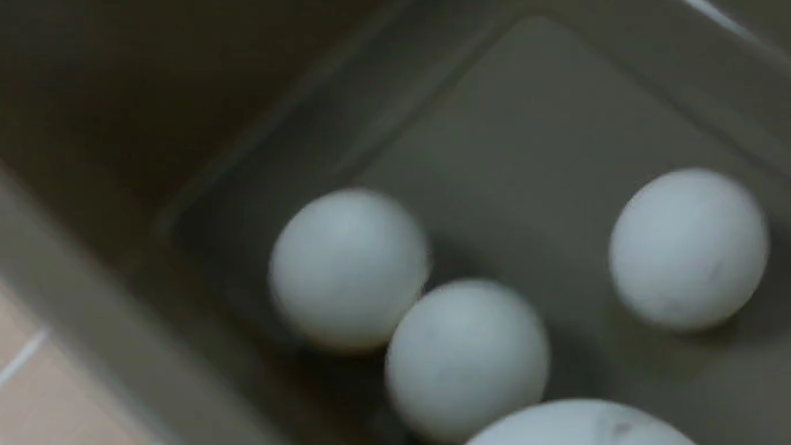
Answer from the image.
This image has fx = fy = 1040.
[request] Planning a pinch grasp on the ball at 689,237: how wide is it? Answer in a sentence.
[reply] The real-world width of the ball at 689,237 is close to 3.9 centimeters.
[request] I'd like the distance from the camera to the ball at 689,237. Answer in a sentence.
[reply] Relative to the camera, the ball at 689,237 sits at a depth of 25.7 centimeters.
